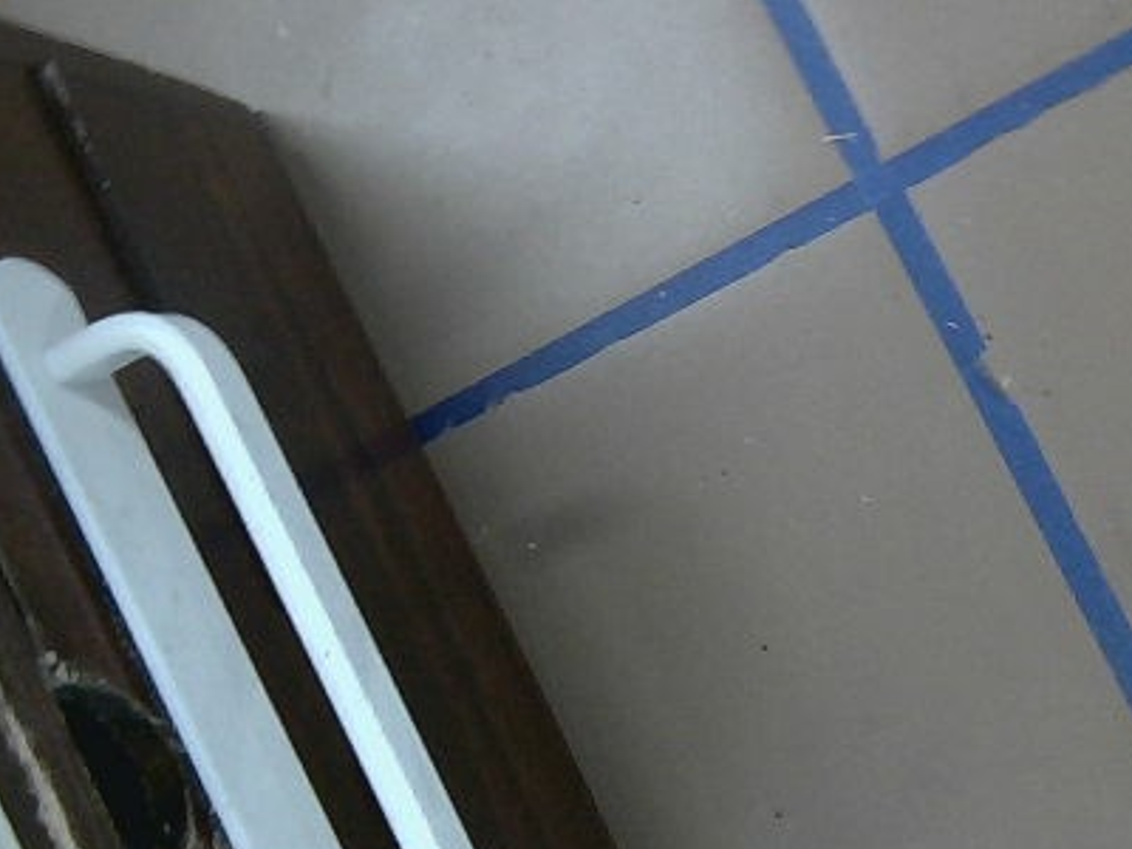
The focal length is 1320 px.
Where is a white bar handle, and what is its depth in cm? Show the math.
Position in the image: (63, 357)
Edges: (174, 719), (365, 627)
Span in the image = √((365 − 174)² + (719 − 627)²) = 212 px
True span ≈ 3.8 cm
Depth = focal length × true span ÷ span in the image = 1320 × 3.8 ÷ 212 = 23.7 cm
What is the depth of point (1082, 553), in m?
0.356
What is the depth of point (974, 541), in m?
0.364
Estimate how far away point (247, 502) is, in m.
0.241
